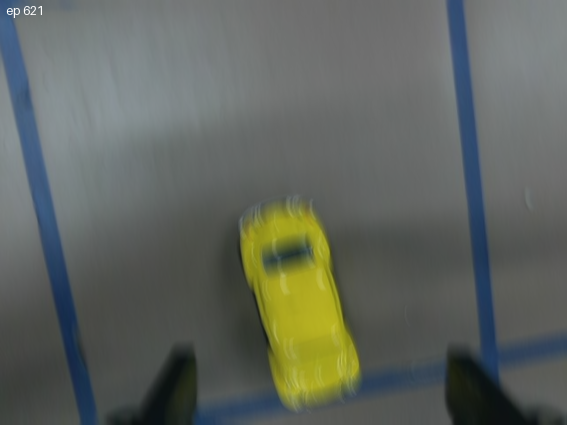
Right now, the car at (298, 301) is 4 centimetres from the gripper tips.
